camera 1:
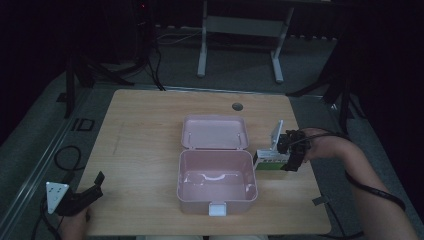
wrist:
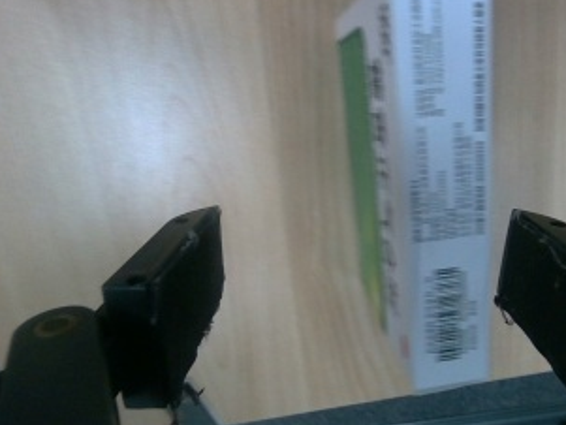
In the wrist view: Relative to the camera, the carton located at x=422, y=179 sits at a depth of 12.3cm.
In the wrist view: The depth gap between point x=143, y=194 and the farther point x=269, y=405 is 4.0cm.
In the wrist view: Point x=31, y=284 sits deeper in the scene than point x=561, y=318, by 15.7cm.
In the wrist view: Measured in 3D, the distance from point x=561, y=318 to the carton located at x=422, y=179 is 5.9cm.
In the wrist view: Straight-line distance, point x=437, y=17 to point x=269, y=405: 23.4cm.
